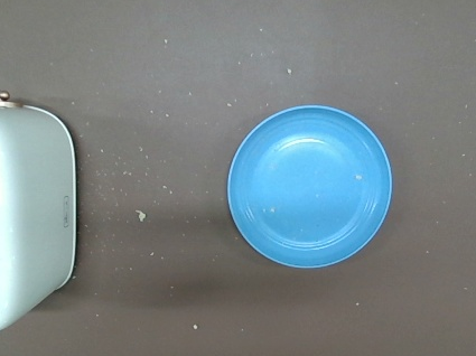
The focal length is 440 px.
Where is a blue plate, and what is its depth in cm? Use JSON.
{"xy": [310, 172], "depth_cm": 53.9}
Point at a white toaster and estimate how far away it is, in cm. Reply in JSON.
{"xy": [3, 148], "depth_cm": 38.6}
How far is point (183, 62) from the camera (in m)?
0.511
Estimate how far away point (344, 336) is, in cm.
60.1
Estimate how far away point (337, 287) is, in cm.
58.3
